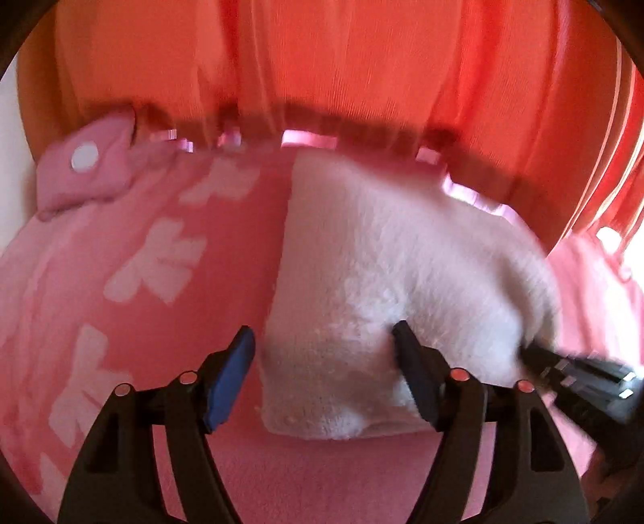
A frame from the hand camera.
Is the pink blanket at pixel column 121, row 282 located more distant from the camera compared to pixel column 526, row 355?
Yes.
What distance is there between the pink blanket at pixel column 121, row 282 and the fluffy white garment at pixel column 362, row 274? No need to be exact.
Approximately 226 millimetres.
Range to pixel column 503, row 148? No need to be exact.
Approximately 257 millimetres.
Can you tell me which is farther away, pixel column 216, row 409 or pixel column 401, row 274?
Pixel column 401, row 274.
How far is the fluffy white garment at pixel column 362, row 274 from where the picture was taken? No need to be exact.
Approximately 136 millimetres.
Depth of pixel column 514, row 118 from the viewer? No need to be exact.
Approximately 215 millimetres.
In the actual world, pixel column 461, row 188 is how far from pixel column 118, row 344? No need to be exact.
Approximately 479 millimetres.
